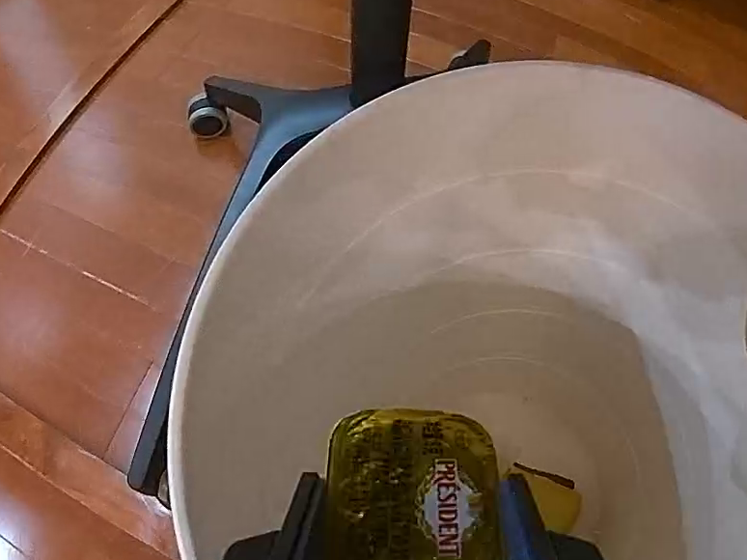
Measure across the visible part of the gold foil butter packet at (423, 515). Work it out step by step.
Actual span ≈ 3.2 cm
Edge pixels: (328, 512), (496, 519)
Span in the image = √((496 − 328)² + (519 − 512)²) = 168 px
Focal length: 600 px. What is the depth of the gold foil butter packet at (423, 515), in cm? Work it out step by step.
Depth = focal length × actual span / span in the image = 600 × 3.2 / 168 = 11.4 cm
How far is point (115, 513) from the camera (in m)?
0.631
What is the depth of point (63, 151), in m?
0.795
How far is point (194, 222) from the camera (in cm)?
75.8
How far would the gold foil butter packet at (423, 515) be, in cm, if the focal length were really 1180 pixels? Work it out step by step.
Depth = focal length × actual span / span in the image = 1180 × 3.2 / 168 = 22.5 cm
